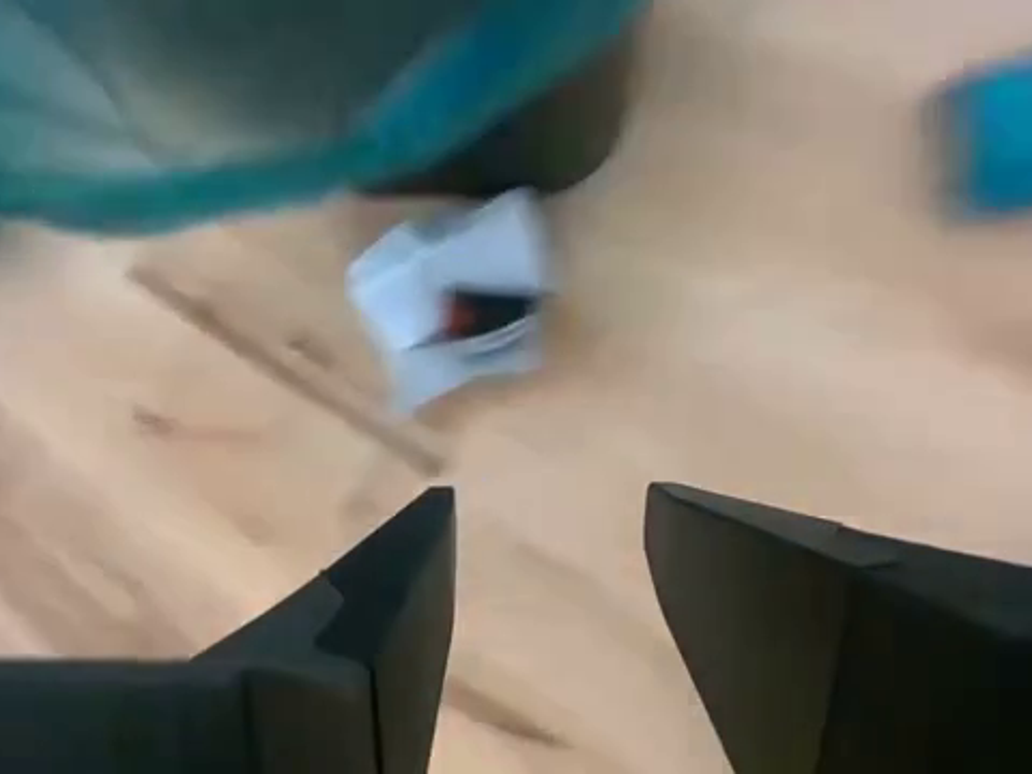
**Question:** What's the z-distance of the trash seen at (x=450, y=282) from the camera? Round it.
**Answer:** 28 cm

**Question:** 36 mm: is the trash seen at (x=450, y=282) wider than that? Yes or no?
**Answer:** Yes

